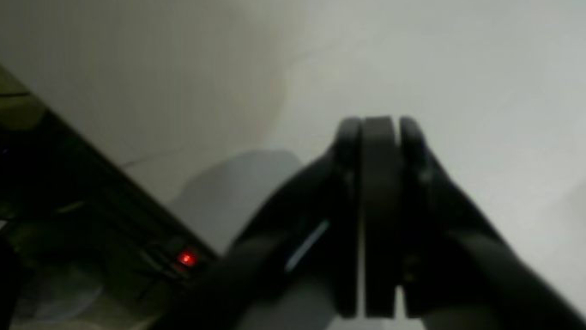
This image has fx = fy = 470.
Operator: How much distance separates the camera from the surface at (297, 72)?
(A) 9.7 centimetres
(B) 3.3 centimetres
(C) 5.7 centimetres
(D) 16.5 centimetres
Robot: (D) 16.5 centimetres
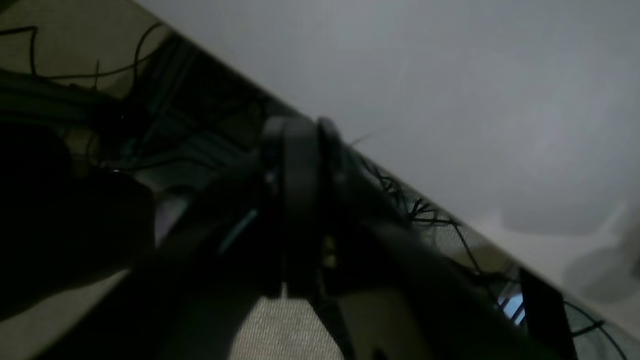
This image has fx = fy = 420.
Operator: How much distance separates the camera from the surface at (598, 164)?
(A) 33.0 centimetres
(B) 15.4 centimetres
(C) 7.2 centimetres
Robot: (B) 15.4 centimetres
